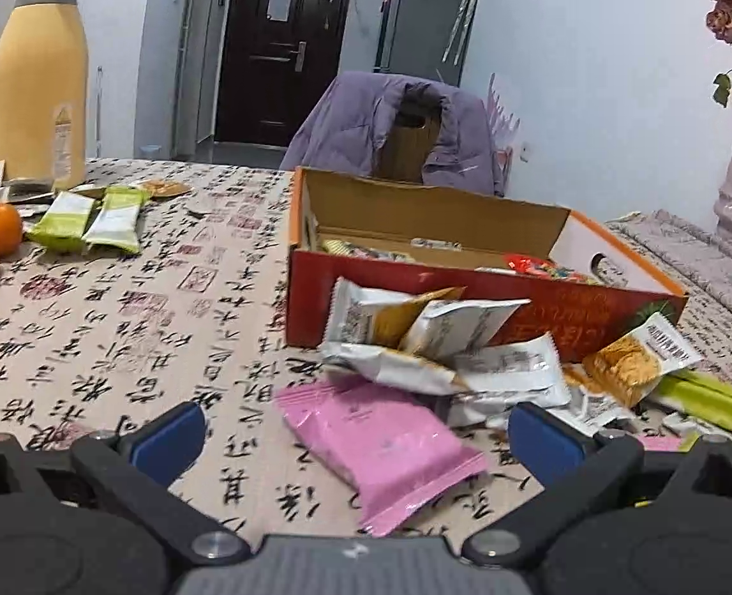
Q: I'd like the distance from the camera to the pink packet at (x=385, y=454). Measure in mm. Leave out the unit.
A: 214
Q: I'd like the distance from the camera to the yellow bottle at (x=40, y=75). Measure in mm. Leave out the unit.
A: 429
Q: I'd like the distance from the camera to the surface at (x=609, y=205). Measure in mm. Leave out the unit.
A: 1388
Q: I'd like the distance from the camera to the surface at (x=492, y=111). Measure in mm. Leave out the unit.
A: 2391
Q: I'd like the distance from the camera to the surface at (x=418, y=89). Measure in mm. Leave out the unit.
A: 1216
